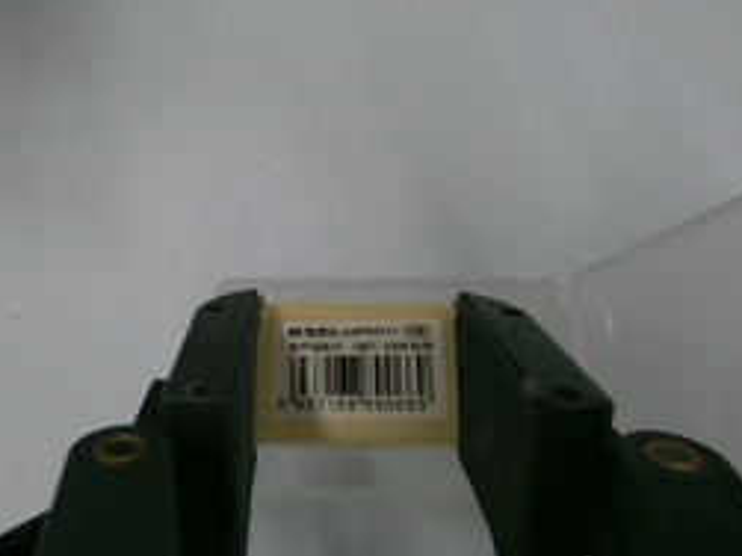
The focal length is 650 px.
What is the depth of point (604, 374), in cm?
14.5
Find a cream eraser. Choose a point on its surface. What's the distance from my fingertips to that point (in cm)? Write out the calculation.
Where the fingertips would meet: at (342, 333), depth ≈ 11.2 cm
Cream eraser: at (362, 377), depth ≈ 8.5 cm
Forward = object depth - fingertip depth = 8.5 - 11.2 = -2.7 cm
Right of the fingertips ≈ 0.0 cm
Down from the fingertips ≈ 0.4 cm
Straight-line distance = sqrt(forward^2 + right^2 + down^2) = sqrt((-2.7)^2 + 0.0^2 + 0.4^2) = 2.7 cm
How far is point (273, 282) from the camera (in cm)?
15.7
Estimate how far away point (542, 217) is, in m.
0.160
